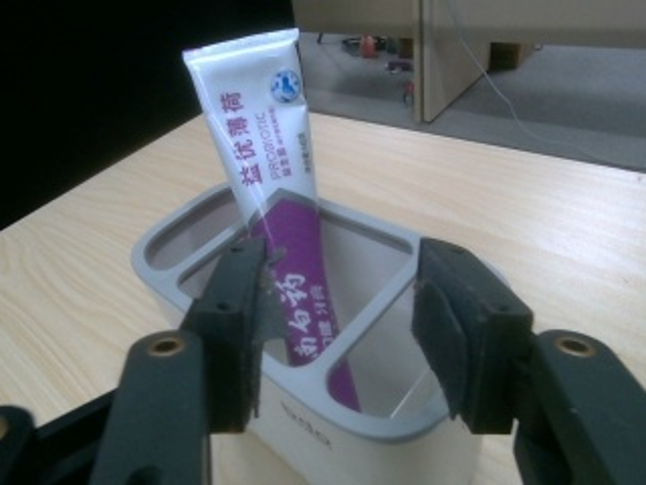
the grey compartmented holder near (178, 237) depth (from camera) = 202 mm.
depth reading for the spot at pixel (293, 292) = 178 mm.
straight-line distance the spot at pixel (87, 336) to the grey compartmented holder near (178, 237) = 168 mm.
